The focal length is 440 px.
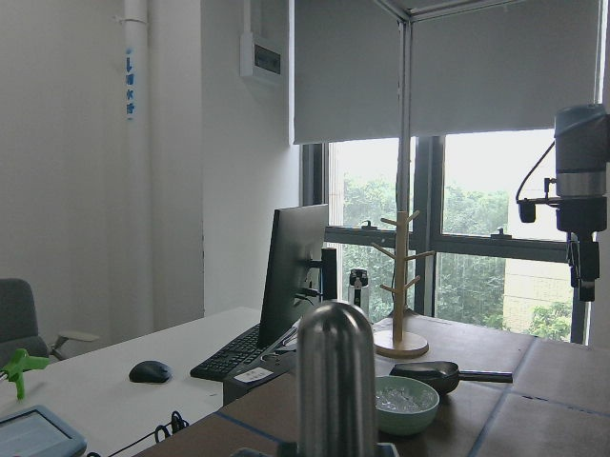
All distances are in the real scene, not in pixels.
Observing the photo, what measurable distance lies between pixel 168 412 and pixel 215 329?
0.57 meters

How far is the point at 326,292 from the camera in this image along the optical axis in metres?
1.20

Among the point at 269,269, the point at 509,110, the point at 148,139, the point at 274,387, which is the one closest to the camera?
the point at 274,387

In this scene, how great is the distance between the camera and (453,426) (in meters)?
0.74

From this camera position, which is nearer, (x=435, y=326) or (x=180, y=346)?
(x=435, y=326)

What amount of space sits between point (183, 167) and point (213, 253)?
50.1cm

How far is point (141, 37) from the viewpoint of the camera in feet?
7.98

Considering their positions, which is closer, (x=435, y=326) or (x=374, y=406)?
(x=374, y=406)

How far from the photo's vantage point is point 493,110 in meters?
2.30

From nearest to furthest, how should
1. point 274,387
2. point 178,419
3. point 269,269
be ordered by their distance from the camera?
1. point 178,419
2. point 274,387
3. point 269,269

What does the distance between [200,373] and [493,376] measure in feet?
2.35

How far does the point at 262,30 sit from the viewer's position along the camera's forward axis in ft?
8.87

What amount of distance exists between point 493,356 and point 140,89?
2237 mm

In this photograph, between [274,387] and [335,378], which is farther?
[274,387]

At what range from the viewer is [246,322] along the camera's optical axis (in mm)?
1637

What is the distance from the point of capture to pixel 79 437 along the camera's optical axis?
2.713 ft

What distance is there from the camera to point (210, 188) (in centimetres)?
242.0

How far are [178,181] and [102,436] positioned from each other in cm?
172.8

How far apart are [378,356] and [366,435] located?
98.5 centimetres

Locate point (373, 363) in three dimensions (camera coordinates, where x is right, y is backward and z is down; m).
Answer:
(0.019, -0.126, 0.038)

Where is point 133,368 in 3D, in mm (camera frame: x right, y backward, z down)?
(-444, -1146, 357)

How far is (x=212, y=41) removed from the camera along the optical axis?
93.34 inches

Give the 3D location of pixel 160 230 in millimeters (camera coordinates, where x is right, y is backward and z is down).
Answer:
(-831, -2545, -1)
